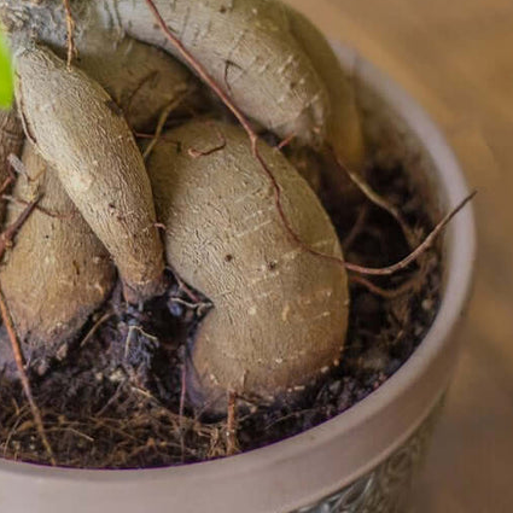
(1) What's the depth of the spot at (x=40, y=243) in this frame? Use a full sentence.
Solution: The range from the camera to the spot at (x=40, y=243) is 36.2 cm.
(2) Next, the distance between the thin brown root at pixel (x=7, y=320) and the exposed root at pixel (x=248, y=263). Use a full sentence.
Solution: Between the thin brown root at pixel (x=7, y=320) and the exposed root at pixel (x=248, y=263), the distance is 4.8 cm.
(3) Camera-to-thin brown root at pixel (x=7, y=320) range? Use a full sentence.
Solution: The thin brown root at pixel (x=7, y=320) sits 36.6 cm from the camera.
